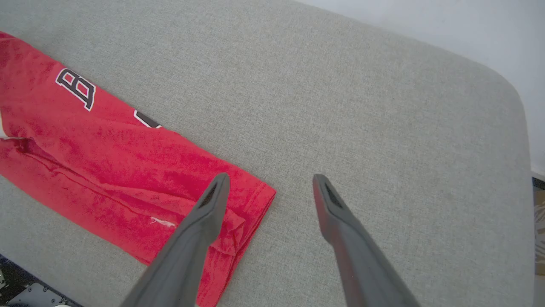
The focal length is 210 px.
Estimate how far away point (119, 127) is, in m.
0.230
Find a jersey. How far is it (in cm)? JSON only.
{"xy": [106, 170], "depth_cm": 21.7}
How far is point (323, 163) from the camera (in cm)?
22.9
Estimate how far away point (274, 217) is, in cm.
21.2
